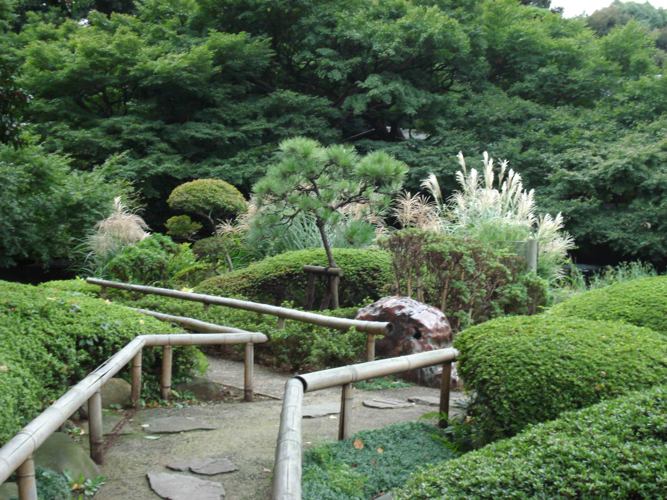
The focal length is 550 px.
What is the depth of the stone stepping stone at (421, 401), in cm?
398.0
